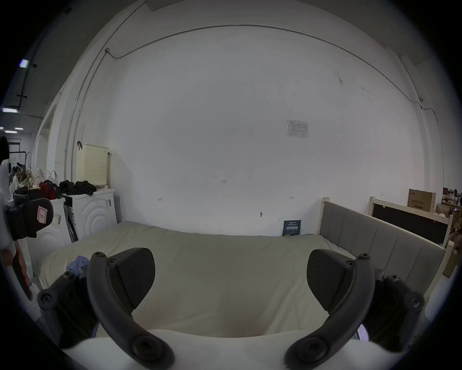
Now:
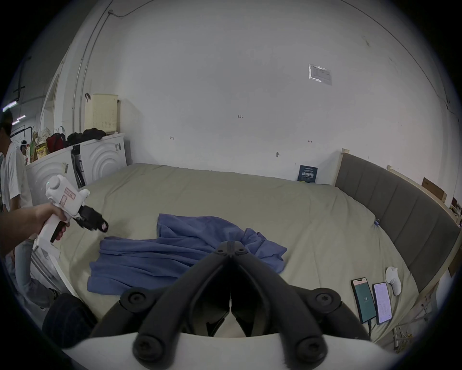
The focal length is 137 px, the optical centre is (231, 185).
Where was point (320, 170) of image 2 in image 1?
[303, 222]
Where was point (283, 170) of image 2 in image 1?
[268, 227]
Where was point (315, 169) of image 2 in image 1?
[299, 221]
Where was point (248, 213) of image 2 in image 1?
[235, 281]
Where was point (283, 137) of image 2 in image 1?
[265, 197]
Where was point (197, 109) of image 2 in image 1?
[183, 173]
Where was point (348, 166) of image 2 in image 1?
[329, 215]
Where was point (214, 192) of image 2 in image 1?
[203, 261]
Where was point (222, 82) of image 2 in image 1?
[206, 146]
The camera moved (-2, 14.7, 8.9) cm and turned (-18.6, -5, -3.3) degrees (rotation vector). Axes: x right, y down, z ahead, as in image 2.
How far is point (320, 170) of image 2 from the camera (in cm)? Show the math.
Same point in image 1: (303, 222)
Lens distortion: too large to triangulate
Depth by eye ≈ 107.0 cm
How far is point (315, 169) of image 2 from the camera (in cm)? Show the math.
Same point in image 1: (299, 221)
Lens distortion: too large to triangulate
Depth by eye ≈ 107.7 cm
